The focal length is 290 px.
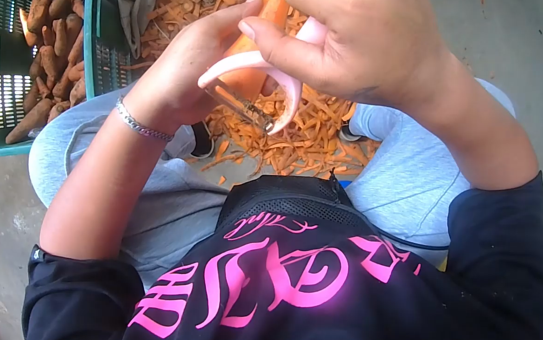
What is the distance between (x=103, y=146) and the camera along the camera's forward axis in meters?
0.20

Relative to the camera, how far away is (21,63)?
489 millimetres

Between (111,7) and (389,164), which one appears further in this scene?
(111,7)

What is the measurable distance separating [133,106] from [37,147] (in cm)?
20.7

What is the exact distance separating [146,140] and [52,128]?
0.624 ft

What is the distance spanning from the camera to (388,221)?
37.1cm

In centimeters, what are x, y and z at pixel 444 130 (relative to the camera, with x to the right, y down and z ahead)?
(12.7, -2.5, 17.9)

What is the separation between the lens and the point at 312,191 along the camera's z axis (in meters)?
0.35

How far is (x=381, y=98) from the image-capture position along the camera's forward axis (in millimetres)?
153

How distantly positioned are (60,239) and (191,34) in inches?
8.95

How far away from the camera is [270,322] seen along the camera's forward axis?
18.1 centimetres

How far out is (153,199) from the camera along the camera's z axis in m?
0.34

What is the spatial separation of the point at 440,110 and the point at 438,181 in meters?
0.20

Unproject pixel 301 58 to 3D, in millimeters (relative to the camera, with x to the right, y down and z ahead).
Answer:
(17, -58, 142)

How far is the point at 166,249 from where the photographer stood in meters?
0.34

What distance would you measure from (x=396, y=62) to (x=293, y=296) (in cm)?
17.4

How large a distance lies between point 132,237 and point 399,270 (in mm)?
296

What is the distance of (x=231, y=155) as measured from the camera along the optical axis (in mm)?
740

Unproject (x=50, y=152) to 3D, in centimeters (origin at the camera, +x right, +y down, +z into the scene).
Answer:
(-25.4, -1.2, 25.7)
